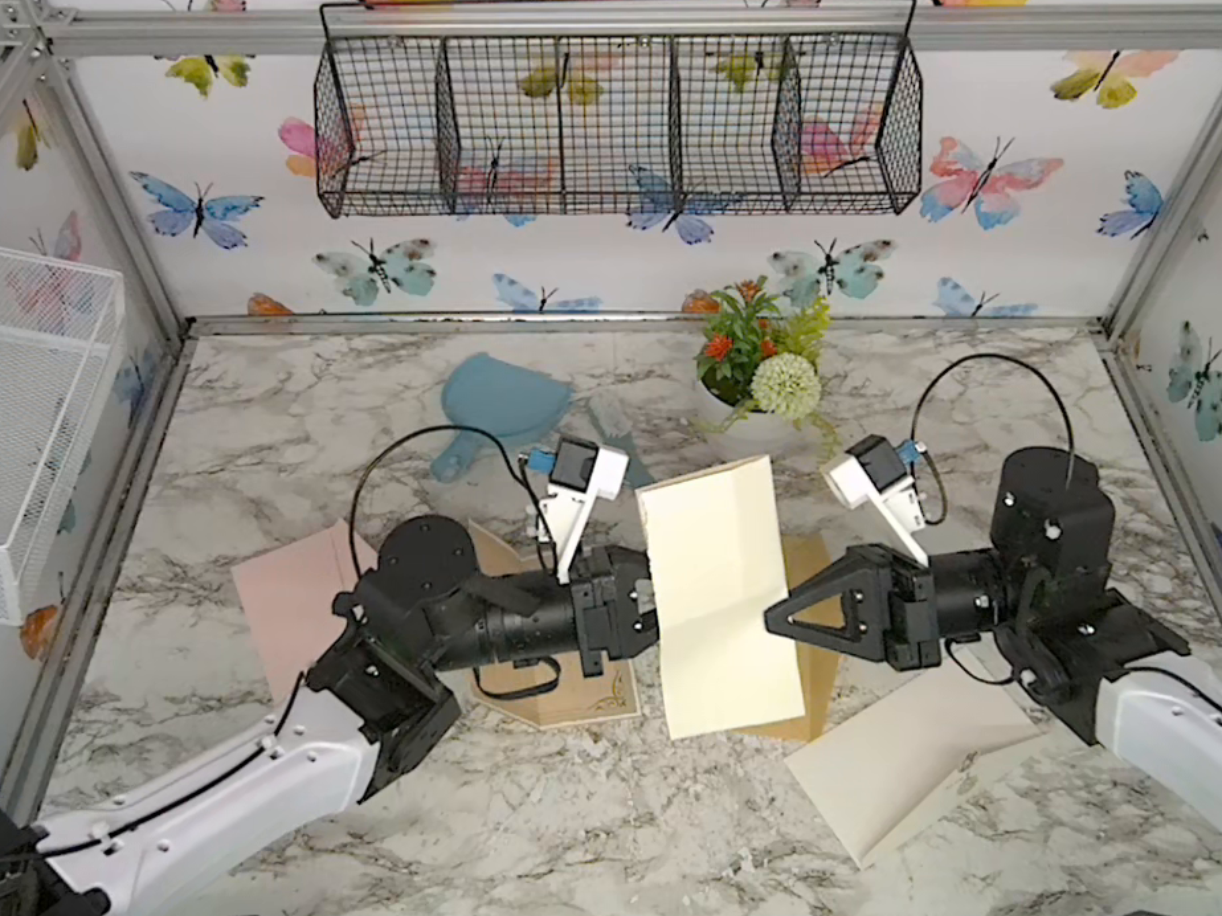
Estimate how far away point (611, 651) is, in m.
0.649
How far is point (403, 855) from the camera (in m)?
0.846
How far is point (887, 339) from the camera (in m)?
1.227
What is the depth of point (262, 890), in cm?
82.9
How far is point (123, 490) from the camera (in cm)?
114.0
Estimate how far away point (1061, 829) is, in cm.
86.0
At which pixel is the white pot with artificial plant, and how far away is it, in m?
(759, 367), 0.980 m
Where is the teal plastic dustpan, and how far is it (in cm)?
(489, 397), 116.6 cm
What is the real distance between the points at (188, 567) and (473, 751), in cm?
35.9
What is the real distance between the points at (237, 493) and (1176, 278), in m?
1.108
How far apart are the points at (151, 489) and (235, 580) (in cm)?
16.4
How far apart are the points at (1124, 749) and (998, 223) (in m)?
0.742
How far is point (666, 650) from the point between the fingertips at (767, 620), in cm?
7.4
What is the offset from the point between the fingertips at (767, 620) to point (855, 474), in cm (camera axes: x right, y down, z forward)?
5.5, -10.0, -2.0
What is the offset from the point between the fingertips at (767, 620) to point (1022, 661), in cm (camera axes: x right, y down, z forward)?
15.0, 1.4, -5.7
